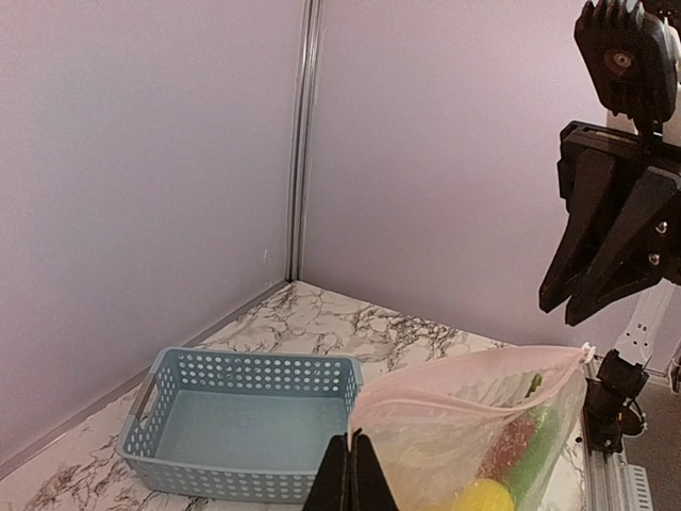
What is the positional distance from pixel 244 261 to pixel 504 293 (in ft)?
1.908

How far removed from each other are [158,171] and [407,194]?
509 mm

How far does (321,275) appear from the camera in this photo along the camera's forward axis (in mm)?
940

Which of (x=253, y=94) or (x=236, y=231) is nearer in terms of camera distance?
(x=253, y=94)

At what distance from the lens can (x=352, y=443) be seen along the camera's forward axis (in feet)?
0.278

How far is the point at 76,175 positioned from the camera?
14.85 inches

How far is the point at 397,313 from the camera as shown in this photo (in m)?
0.820

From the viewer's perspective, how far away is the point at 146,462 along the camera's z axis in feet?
0.998

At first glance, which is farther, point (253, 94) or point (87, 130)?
point (253, 94)

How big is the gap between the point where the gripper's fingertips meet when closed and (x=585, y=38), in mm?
168

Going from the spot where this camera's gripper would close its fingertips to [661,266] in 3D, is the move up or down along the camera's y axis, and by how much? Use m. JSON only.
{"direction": "up", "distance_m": 0.051}

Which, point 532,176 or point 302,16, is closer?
point 532,176

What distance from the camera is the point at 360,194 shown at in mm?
824

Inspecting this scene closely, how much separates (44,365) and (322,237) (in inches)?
26.81

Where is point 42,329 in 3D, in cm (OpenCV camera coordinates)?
(-42.1, 9.2, 36.8)

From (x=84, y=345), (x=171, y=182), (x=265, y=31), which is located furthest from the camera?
(x=265, y=31)

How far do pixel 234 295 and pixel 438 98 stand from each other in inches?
24.00

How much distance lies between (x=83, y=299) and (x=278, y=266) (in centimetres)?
52.3

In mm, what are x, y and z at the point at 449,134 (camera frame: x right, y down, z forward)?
(213, -266, 693)

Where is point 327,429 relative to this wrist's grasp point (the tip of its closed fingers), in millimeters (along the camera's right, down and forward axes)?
(-29, 187, 390)

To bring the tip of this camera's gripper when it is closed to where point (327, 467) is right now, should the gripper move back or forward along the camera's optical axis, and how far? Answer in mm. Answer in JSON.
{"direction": "back", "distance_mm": 19}

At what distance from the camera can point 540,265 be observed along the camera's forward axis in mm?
691

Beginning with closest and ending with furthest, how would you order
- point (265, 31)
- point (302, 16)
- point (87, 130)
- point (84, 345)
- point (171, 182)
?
1. point (87, 130)
2. point (84, 345)
3. point (171, 182)
4. point (265, 31)
5. point (302, 16)

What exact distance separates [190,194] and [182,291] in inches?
7.04

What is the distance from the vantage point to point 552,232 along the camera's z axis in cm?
65.9

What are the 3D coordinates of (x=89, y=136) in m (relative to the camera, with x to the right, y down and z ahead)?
(-0.346, -0.170, 0.380)

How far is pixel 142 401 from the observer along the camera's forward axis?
37.8 cm
